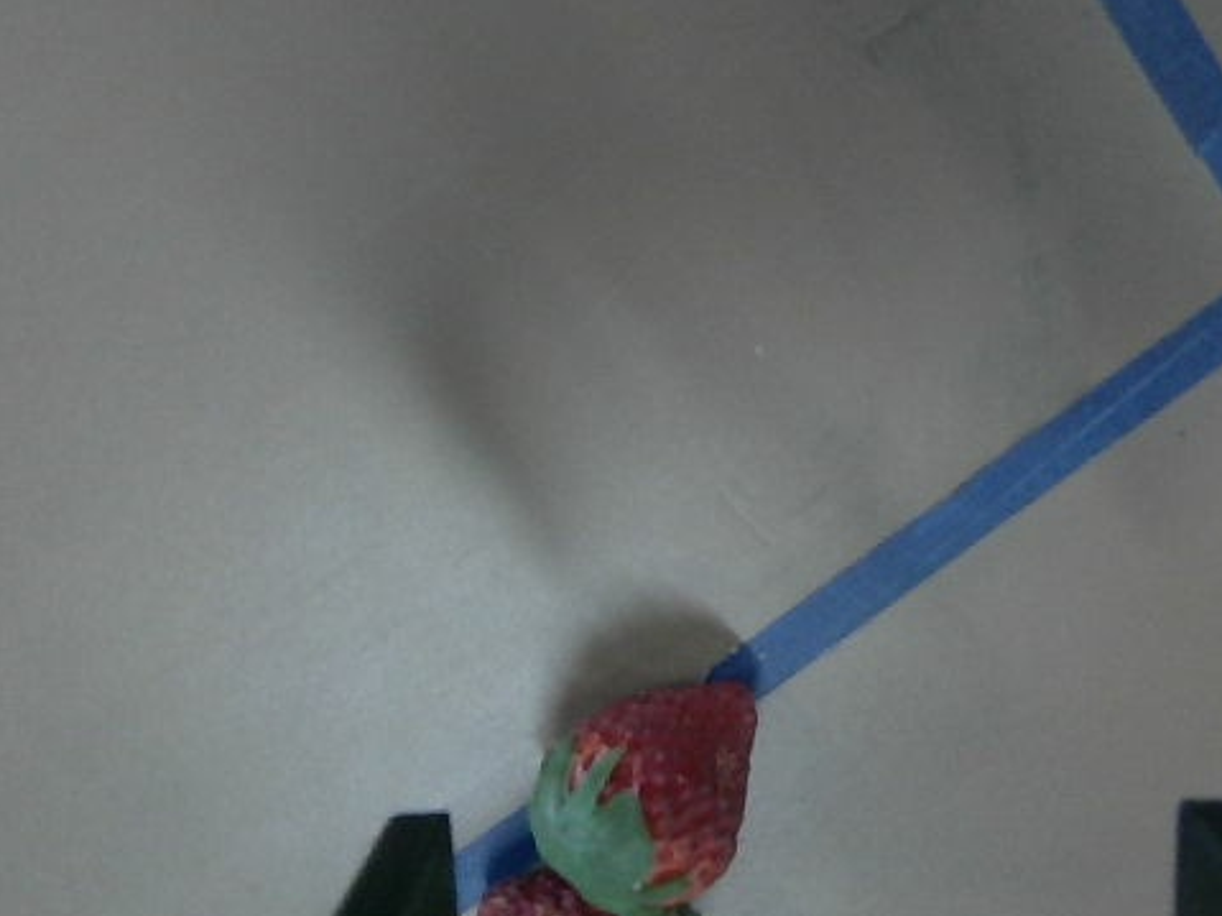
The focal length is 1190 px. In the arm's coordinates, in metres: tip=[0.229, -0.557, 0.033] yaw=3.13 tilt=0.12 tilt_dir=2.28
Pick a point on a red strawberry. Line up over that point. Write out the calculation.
Red strawberry: at (639, 799)
Spot straight below the gripper: (775, 713)
Gap right in the image ≈ -0.022 m
Gap up in the image ≈ 0.001 m
Image right, in the arm's axes = (cos(yaw), sin(yaw)) = (cos(3.13), sin(3.13)) = (-1.000, 0.012)
Image up, in the arm's axes = (-sin(yaw), cos(yaw)) = (-0.012, -1.000)
Move = gap right · image right + gap up · image up = -0.022 · (-1.000, 0.012) + 0.001 · (-0.012, -1.000) = (0.022, -0.001) m
Goal = tip + move = (0.229, -0.557) + (0.022, -0.001) = (0.251, -0.558) m
Length of the move = √(0.022² + (-0.001)²) = 0.022 m
Lined up before the move (within 0.02 m)? 0.022 ≥ 0.02, so no
